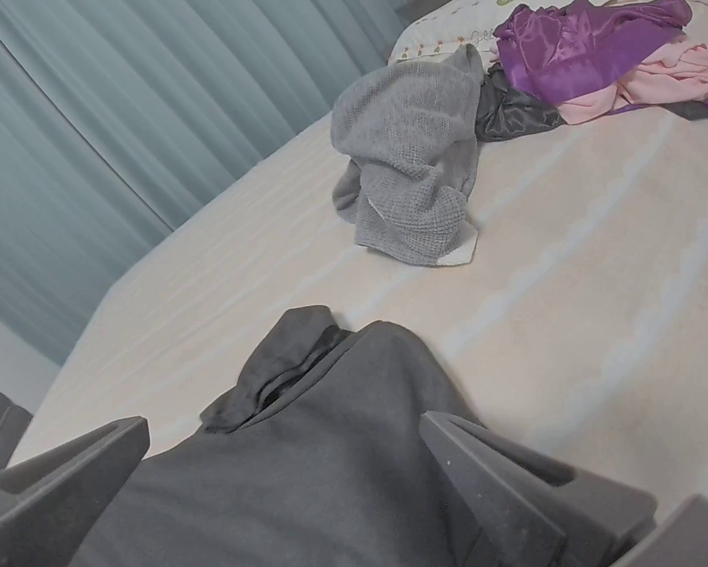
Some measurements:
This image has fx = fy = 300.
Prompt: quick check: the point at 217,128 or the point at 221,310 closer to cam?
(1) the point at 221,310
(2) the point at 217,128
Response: 1

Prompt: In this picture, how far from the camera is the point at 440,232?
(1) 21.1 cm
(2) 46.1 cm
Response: 1

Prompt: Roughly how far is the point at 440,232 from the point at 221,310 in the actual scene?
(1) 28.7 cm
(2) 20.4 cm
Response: 1

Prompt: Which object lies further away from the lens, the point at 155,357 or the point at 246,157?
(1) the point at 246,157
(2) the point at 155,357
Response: 1

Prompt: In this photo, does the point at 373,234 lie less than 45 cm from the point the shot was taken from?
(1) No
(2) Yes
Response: 2

